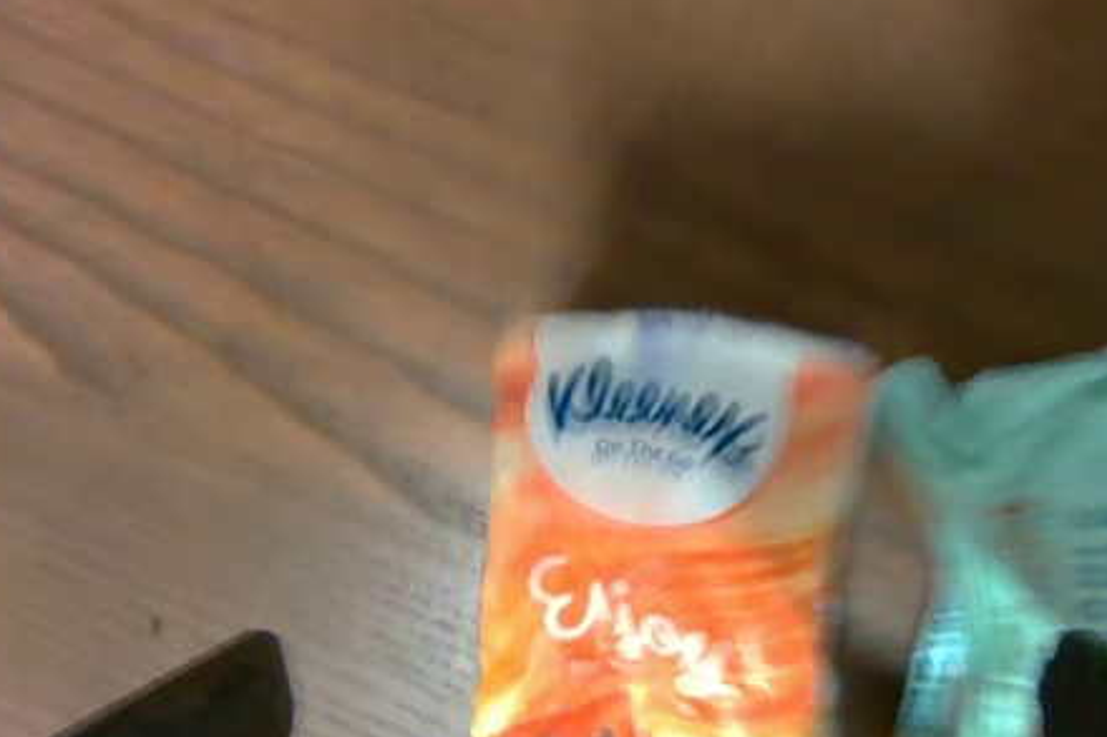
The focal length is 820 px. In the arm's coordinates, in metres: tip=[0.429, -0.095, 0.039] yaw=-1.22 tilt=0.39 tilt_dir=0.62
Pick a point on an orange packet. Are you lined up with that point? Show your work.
Orange packet: at (678, 416)
Going straight down, the gripper lands at: (661, 636)
Gap right in the image: about 0.002 m
Gap up in the image: about 0.029 m
Image right, in the arm's axes = (cos(yaw), sin(yaw)) = (cos(-1.22), sin(-1.22)) = (0.344, -0.939)
Image up, in the arm's axes = (-sin(yaw), cos(yaw)) = (0.939, 0.344)
Move = gap right * image right + gap up * image up = 0.002 * (0.344, -0.939) + 0.029 * (0.939, 0.344) = (0.028, 0.008) m
Target = tip + move = (0.429, -0.095) + (0.028, 0.008) = (0.457, -0.087) m
Distance to move = sqrt(0.028^2 + 0.008^2) = 0.029 m
Lined up (within 0.02 m)? 0.029 >= 0.02, so no
